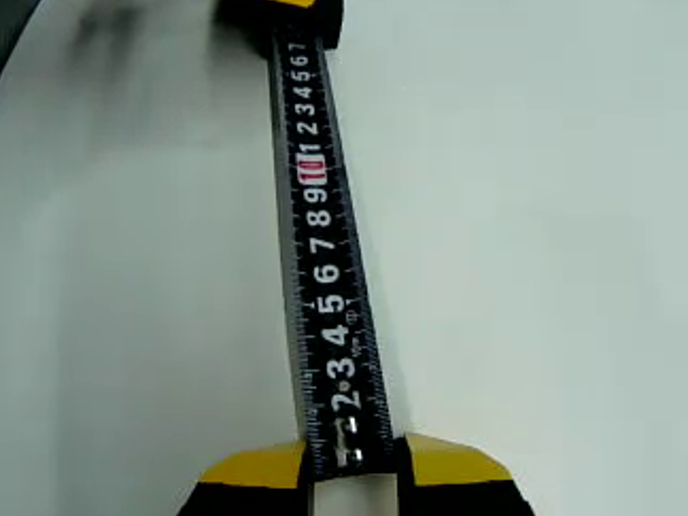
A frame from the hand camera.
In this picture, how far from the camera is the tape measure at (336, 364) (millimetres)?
122 mm

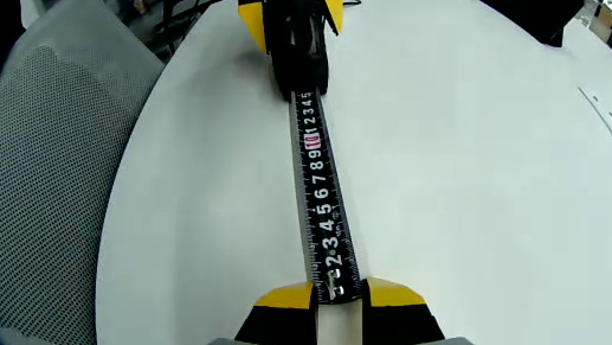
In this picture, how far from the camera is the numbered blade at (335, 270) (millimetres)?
120 mm

